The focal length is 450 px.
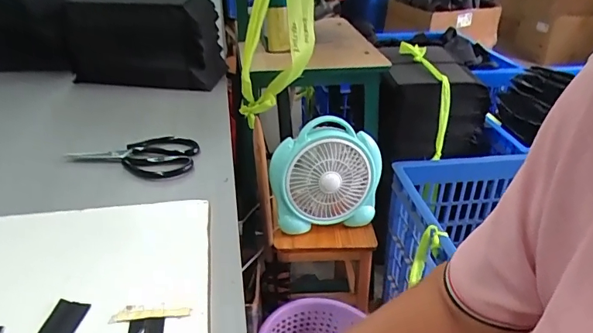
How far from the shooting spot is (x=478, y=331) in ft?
1.193

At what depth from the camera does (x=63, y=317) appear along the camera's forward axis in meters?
0.405

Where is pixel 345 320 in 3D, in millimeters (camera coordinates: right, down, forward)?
(113, 354, 1039)

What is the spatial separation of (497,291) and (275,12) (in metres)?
0.851

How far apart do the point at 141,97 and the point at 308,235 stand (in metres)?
0.447

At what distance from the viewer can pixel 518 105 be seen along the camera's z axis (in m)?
1.517

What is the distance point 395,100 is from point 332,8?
1.040 ft

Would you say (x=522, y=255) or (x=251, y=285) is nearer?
(x=522, y=255)

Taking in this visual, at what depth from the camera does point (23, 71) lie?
0.935m

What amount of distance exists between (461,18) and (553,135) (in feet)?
8.467

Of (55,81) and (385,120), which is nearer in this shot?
(55,81)

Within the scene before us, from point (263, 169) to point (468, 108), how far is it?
2.124 ft

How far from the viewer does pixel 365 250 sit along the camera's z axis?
97.3 cm

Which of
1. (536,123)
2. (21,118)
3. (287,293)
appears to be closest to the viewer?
(21,118)

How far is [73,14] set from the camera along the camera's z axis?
0.782 meters

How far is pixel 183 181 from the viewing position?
631 millimetres

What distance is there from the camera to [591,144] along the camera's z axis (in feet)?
0.812

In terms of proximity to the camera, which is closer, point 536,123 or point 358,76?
point 358,76

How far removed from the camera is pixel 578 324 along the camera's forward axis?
23.9cm

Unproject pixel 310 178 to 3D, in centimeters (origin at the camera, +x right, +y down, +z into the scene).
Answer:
(2.8, 2.5, 94.8)

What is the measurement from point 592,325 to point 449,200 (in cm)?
101.4

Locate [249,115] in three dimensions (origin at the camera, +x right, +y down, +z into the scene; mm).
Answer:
(-107, -118, 1038)

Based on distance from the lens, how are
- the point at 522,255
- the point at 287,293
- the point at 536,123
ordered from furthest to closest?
the point at 536,123, the point at 287,293, the point at 522,255
